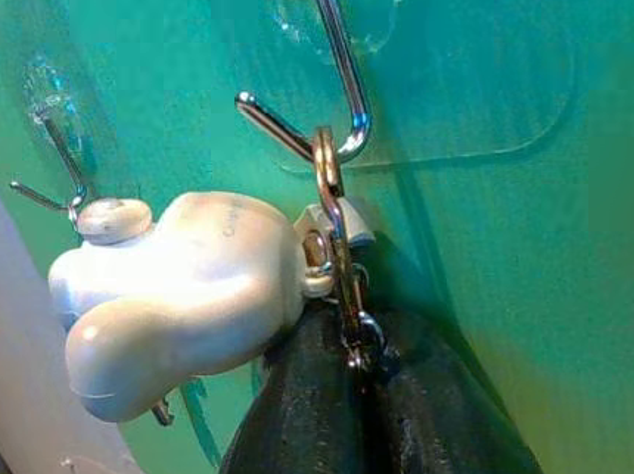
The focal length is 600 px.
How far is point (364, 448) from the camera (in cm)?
7.0
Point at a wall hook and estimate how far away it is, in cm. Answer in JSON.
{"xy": [344, 72], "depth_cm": 8.4}
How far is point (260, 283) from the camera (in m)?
0.08
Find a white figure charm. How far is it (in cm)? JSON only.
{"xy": [176, 298], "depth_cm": 8.3}
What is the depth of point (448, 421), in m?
0.07
